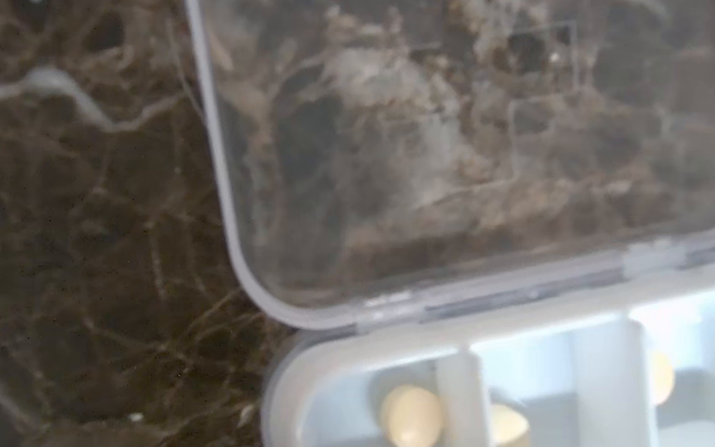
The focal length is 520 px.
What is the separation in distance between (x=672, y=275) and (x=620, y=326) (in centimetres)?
1.3

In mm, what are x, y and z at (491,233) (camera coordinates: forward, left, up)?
(104, -25, -3)

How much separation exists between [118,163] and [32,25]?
24mm

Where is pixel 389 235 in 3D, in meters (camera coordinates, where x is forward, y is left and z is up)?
(0.099, -0.005, -0.003)

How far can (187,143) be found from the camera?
89 millimetres

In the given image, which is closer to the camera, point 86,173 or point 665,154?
point 86,173

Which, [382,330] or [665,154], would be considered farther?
[665,154]

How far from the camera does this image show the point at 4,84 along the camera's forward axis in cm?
8.2

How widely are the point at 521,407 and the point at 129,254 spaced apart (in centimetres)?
7.9

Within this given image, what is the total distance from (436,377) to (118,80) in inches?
2.92

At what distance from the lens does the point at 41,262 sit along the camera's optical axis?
0.273 feet

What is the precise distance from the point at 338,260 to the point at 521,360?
1.55 inches

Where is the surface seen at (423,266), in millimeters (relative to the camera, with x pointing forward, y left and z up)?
(101, -12, -8)

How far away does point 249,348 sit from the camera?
9.3 centimetres

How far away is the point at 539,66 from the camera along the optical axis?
0.347 feet

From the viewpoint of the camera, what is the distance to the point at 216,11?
0.091 m

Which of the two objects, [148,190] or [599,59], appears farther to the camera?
[599,59]

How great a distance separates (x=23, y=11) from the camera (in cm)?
8.3

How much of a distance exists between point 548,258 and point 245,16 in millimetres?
70

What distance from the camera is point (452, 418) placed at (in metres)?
0.092

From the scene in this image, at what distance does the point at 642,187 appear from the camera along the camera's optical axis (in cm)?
11.2
